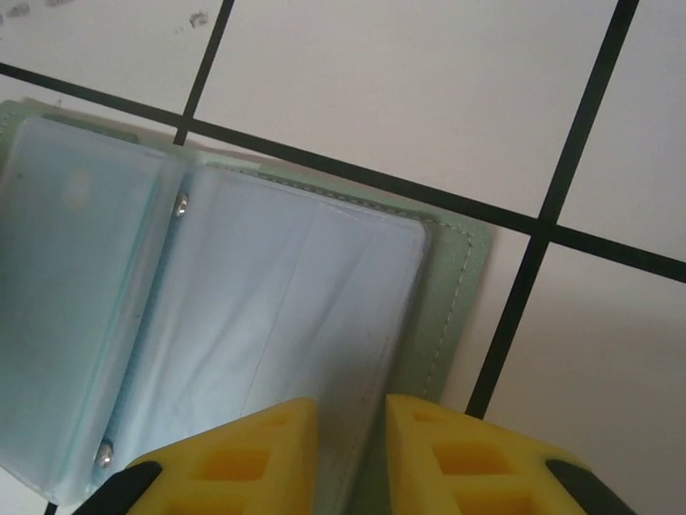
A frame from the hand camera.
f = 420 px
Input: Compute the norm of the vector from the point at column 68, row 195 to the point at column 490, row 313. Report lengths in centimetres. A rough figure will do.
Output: 12 cm
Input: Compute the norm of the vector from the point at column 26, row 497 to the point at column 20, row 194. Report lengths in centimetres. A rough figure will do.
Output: 9 cm
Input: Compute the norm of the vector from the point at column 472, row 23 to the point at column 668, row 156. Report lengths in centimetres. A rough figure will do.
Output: 5 cm
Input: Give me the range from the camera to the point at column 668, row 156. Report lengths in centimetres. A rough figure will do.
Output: 8 cm
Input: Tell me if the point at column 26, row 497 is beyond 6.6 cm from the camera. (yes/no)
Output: yes
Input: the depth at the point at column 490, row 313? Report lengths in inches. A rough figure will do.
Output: 4 in
